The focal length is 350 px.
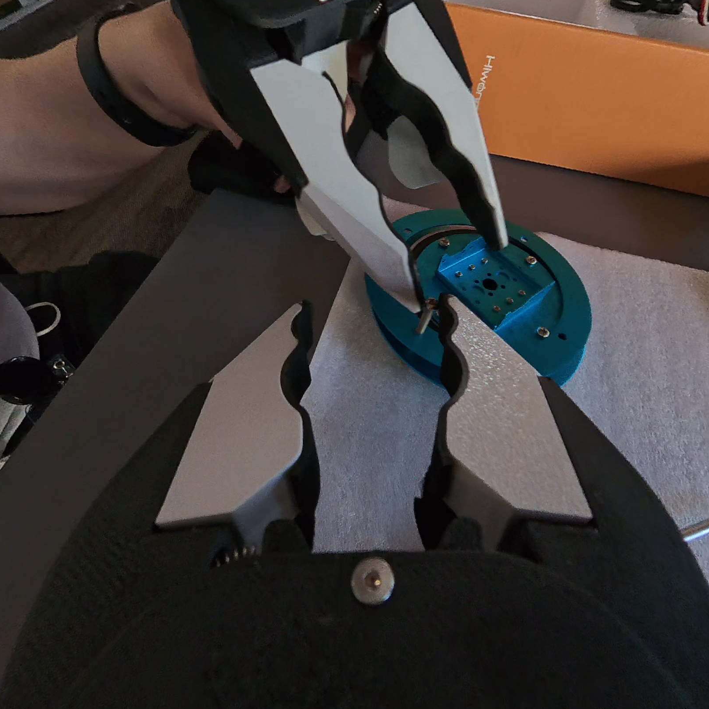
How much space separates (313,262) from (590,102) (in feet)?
0.686

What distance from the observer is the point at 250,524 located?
6.8 cm

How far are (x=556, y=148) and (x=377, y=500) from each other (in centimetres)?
27.2

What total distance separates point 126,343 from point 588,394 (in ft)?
0.786

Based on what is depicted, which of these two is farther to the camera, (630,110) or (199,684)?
(630,110)

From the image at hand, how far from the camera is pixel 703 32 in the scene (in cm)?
22.0

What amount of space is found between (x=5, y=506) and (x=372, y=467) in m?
0.150

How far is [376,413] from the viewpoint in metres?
0.173

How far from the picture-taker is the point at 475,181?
0.462 ft

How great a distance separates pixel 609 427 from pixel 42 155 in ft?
1.262

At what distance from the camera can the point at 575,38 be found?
0.186m

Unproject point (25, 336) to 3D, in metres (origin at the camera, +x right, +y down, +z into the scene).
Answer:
(-0.237, -0.014, 0.275)

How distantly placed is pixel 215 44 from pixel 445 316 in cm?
11.8

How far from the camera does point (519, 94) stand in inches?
8.68

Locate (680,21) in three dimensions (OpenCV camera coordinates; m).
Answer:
(0.230, -0.234, 0.220)

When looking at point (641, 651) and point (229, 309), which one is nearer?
point (641, 651)

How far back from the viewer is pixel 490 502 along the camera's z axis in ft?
0.213

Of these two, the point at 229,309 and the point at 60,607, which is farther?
the point at 229,309

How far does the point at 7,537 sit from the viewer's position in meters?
0.155

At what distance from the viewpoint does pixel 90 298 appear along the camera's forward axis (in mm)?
342

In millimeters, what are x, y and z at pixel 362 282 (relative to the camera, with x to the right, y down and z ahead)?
(5, -43, 206)
